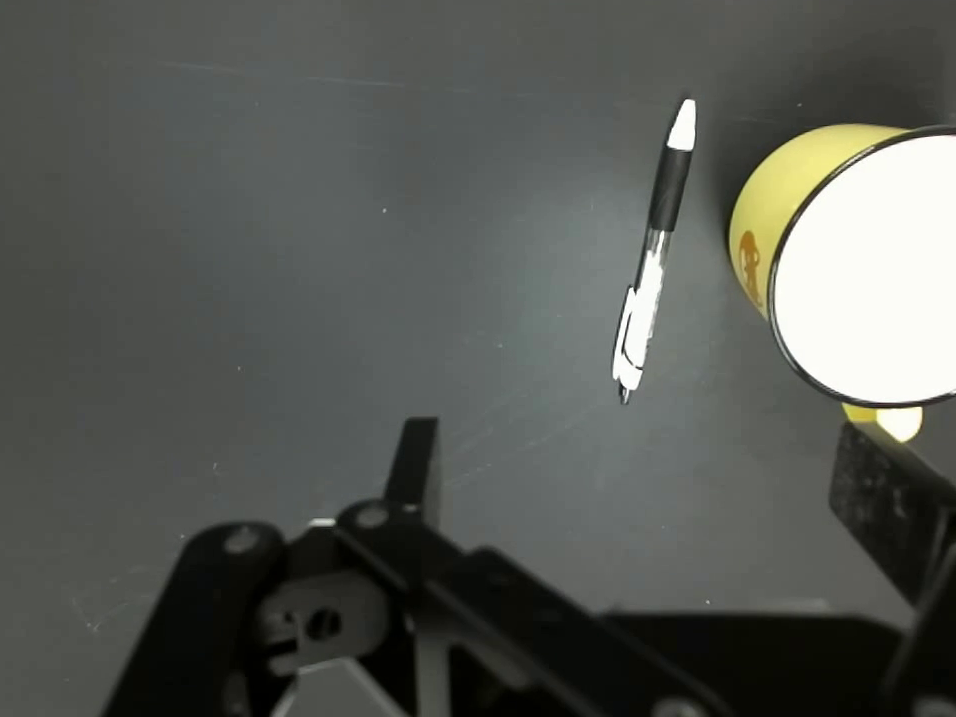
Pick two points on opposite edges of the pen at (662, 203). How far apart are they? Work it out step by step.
True size: about 13.9 cm
Edges: (620, 398), (686, 99)
Size in the image = sqrt((686 - 620)^2 + (398 - 99)^2) = 306 px
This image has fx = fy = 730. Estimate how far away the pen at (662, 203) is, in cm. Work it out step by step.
Depth = focal length * true size / size in the image = 730 * 13.9 / 306 = 33.2 cm
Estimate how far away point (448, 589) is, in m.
0.09
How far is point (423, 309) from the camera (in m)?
0.35
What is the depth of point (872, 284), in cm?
24.2
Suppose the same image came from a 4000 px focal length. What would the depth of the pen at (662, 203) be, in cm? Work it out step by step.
Depth = focal length * true size / size in the image = 4000 * 13.9 / 306 = 181.7 cm
